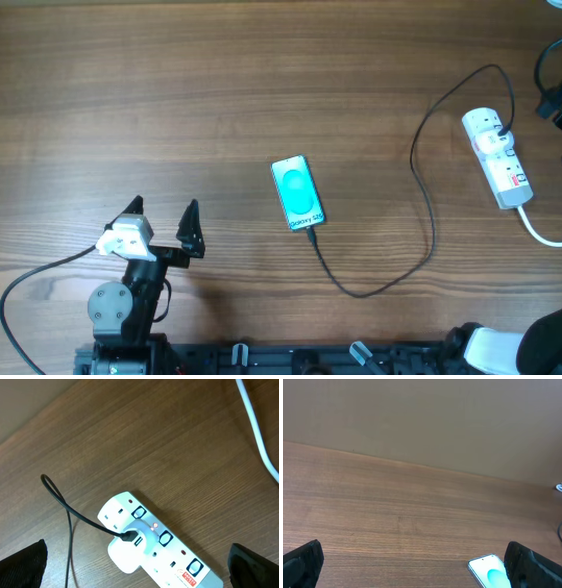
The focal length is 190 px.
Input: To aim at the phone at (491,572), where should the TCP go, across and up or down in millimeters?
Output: right: 128mm and down: 202mm
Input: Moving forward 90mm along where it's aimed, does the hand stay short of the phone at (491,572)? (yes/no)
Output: yes
